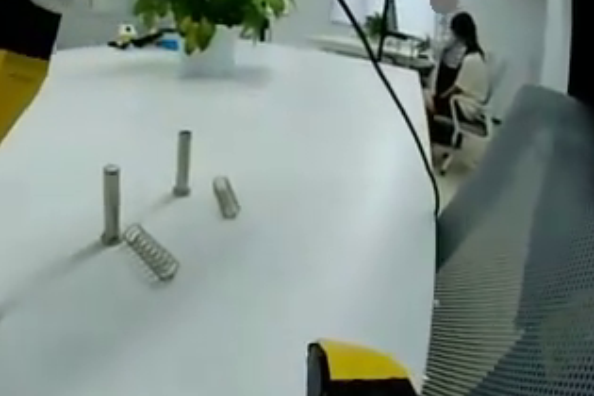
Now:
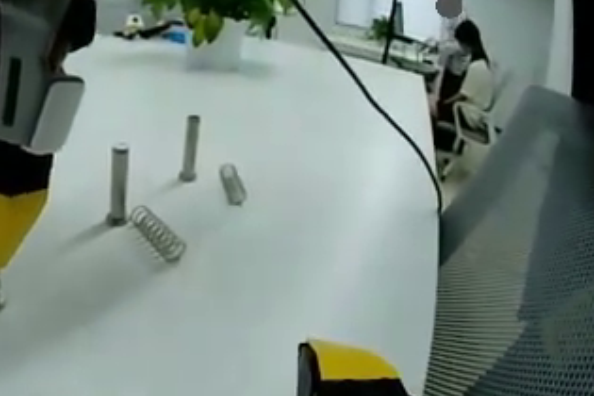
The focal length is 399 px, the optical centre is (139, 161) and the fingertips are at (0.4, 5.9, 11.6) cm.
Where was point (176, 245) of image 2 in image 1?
[170, 263]
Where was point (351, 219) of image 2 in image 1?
[350, 224]
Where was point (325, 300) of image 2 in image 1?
[322, 311]
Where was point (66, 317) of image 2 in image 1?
[62, 336]
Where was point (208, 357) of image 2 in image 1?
[205, 372]
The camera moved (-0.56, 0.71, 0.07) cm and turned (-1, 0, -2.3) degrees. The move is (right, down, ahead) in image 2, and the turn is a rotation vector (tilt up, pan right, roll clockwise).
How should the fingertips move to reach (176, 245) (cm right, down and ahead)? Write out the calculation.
Match in image 1: (170, 263)
Lens distortion: too large to triangulate
Depth: about 25.4 cm
Right of the camera: about 2.4 cm
Down from the camera: about 5.5 cm
From the fingertips = (right, down, depth) - fingertips = (2.4, 5.5, 25.4) - (0.4, 5.9, 11.6) = (2.0, -0.4, 13.8) cm
Between the fingers? no
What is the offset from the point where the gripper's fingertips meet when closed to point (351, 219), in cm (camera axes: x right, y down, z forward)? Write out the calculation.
Match in image 1: (350, 224)
Lens distortion: too large to triangulate
Depth: about 30.5 cm
Right of the camera: about 18.2 cm
Down from the camera: about 5.0 cm
From the fingertips = (right, down, depth) - fingertips = (18.2, 5.0, 30.5) - (0.4, 5.9, 11.6) = (17.8, -0.9, 18.9) cm
Between the fingers? no
